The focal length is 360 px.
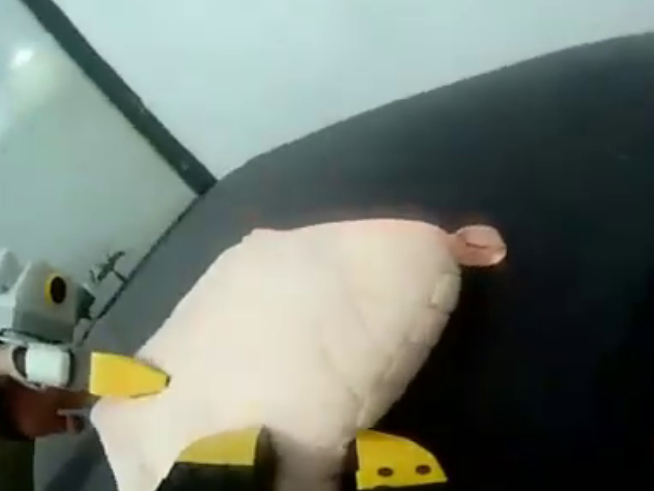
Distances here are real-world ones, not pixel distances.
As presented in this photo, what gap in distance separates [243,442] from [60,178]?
2.715 ft

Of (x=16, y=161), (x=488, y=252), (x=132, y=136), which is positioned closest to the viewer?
(x=488, y=252)

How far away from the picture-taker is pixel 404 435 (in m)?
0.127

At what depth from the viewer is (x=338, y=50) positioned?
1.444ft

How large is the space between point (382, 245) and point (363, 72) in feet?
1.306

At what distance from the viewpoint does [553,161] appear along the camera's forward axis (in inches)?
7.22

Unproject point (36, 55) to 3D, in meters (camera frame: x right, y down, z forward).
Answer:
(-0.698, -0.481, 0.579)

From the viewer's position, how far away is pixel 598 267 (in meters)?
0.121

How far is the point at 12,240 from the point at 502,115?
0.882 metres

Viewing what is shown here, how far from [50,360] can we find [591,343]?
0.277 meters

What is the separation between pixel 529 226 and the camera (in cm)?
16.3

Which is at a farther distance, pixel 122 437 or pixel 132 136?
pixel 132 136

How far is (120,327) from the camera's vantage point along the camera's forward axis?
1.577 ft

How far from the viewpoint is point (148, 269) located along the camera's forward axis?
0.626 metres

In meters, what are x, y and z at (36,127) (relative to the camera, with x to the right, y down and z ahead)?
(-0.658, -0.283, 0.601)

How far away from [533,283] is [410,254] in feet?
0.207

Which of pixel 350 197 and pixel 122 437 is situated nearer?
pixel 122 437

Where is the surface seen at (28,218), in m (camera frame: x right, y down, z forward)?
(-0.651, -0.070, 0.594)

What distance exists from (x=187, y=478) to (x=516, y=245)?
166 mm

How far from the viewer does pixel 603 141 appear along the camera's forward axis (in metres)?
0.165

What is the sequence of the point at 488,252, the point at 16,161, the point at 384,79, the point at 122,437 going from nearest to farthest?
the point at 122,437 < the point at 488,252 < the point at 384,79 < the point at 16,161

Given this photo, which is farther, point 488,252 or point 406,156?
point 406,156

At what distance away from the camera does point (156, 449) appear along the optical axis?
0.375 ft
